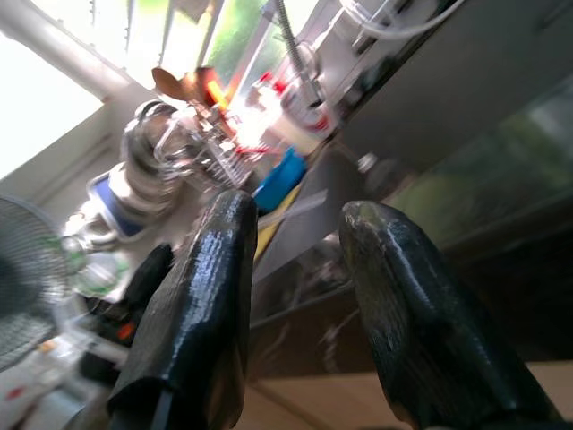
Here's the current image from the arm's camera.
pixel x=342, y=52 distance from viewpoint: 68.5cm
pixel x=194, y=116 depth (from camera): 85.6cm
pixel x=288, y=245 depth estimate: 63.5cm
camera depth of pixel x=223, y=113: 87.3cm
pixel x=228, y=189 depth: 88.7cm
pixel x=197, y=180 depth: 90.3cm
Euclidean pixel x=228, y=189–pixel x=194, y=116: 19.1cm
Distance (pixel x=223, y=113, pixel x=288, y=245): 41.3cm
